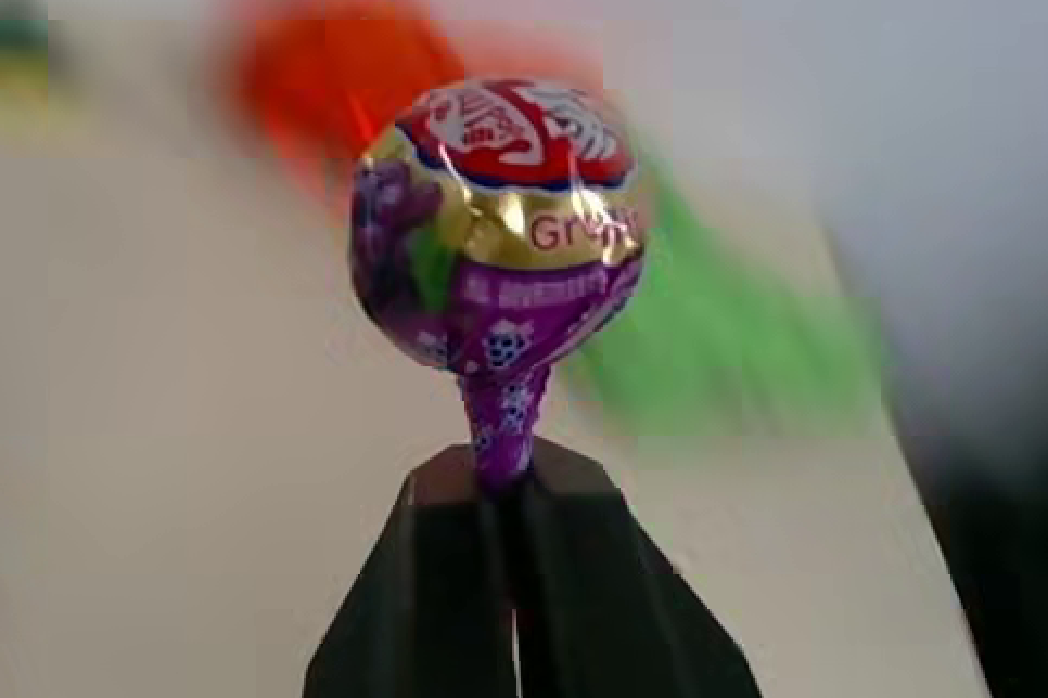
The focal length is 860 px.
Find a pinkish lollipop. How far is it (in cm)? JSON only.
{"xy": [500, 196], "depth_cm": 7.8}
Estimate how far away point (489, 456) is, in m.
0.086
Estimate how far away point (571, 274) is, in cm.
7.8
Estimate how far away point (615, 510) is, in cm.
8.0
